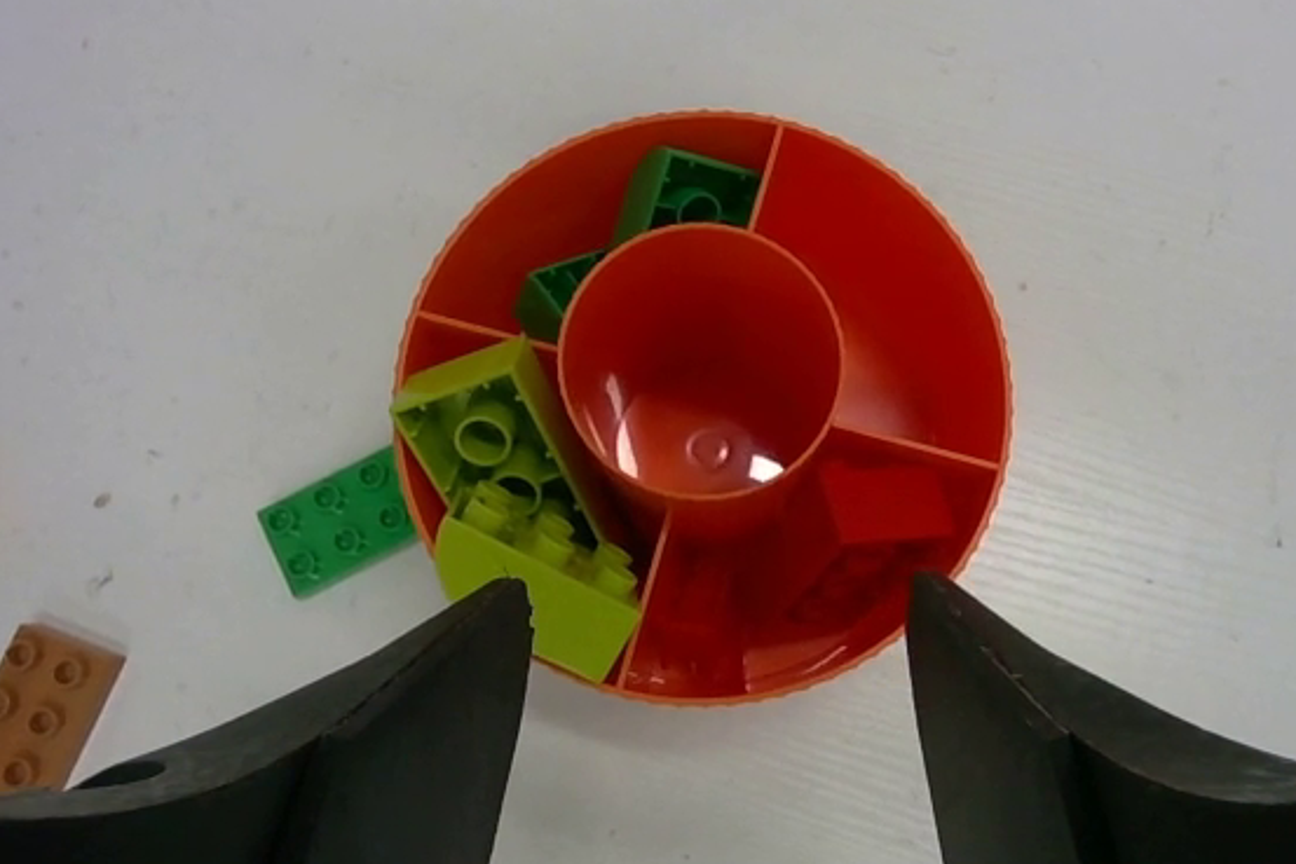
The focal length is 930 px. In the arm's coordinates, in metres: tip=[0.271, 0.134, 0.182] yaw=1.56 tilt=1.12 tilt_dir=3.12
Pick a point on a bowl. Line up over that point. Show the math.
Bowl: at (898, 258)
Spot straight below the gripper: (723, 640)
Offset right in the picture: about 0.048 m
Offset up in the picture: about 0.102 m
Picture right, in the arm's axes = (cos(yaw), sin(yaw)) = (cos(1.56), sin(1.56)) = (0.011, 1.000)
Picture up, in the arm's axes = (-sin(yaw), cos(yaw)) = (-1.000, 0.011)
Move = offset right * picture right + offset up * picture up = 0.048 * (0.011, 1.000) + 0.102 * (-1.000, 0.011) = (-0.101, 0.049) m
Target = tip + move = (0.271, 0.134) + (-0.101, 0.049) = (0.170, 0.183) m
Length of the move = sqrt((-0.101)^2 + 0.049^2) = 0.112 m
Already lined up (within 0.02 m)? 0.112 >= 0.02, so no
